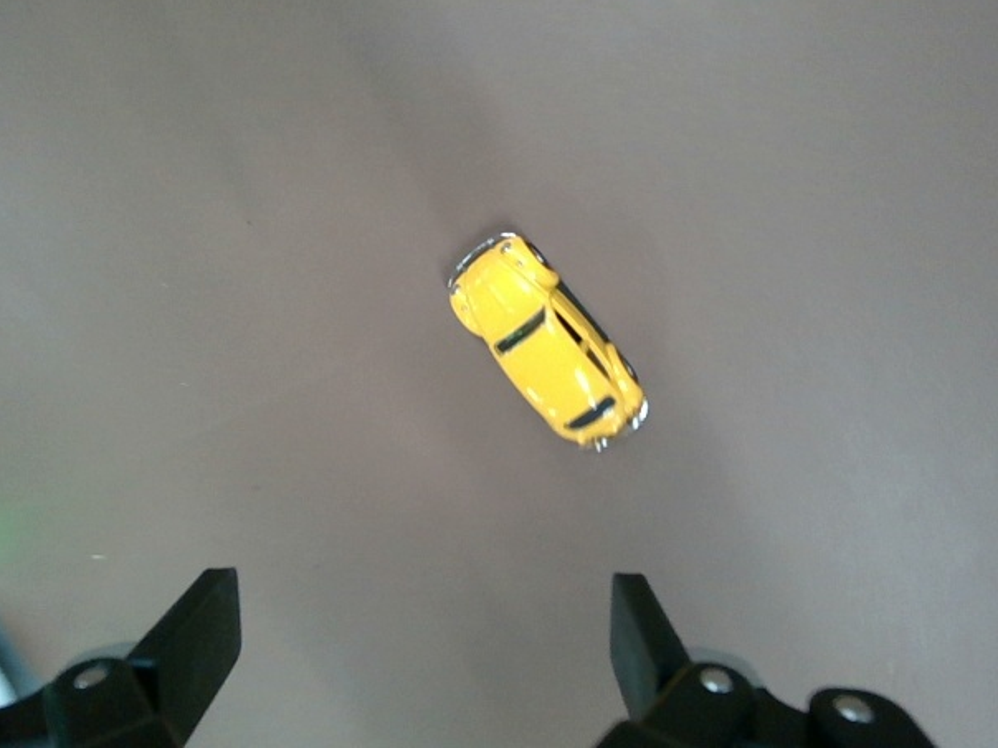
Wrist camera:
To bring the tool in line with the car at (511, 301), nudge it right.
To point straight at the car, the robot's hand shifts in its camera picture up.
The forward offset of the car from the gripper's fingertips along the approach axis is one hundred twenty-eight millimetres.
